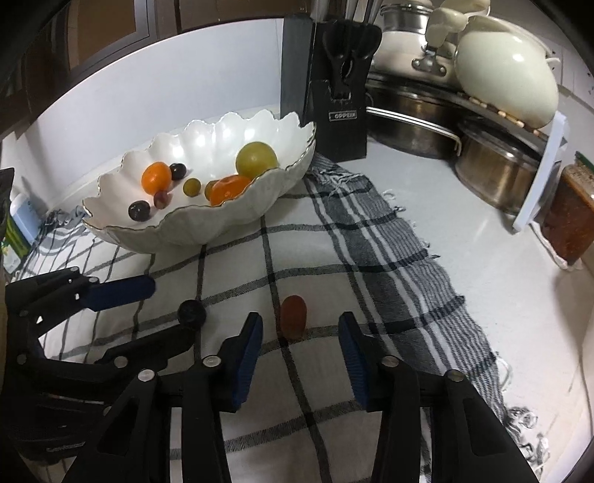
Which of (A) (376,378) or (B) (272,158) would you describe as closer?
(A) (376,378)

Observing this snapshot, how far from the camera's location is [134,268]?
19.1cm

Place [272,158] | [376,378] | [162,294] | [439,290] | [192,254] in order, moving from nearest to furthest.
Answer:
[376,378]
[439,290]
[162,294]
[192,254]
[272,158]

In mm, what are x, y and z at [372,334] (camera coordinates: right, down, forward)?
(49, 60, 135)

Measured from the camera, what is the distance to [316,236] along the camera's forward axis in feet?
0.665

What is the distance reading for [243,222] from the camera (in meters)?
0.183

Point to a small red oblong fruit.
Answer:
[293, 316]

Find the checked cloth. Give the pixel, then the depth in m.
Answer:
(390, 260), 0.177 m

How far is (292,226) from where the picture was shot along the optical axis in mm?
215

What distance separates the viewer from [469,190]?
25.9 centimetres

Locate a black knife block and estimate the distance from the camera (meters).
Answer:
(340, 135), 0.284 meters

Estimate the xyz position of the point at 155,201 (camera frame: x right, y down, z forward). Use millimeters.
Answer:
(-174, -52, 241)

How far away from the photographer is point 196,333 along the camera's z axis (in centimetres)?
14.2

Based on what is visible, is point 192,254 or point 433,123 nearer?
point 192,254

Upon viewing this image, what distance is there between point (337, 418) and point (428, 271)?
128 millimetres

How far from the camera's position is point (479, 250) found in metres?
0.179

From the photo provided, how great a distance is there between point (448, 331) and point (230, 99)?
1.502ft

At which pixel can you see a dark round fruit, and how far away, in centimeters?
[191,314], 14.1 centimeters

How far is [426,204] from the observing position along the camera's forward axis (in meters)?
0.233

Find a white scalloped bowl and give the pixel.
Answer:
(260, 123)

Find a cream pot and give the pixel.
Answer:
[505,89]

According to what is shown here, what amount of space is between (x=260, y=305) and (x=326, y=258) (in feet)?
0.213

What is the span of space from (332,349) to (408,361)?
5.0 cm
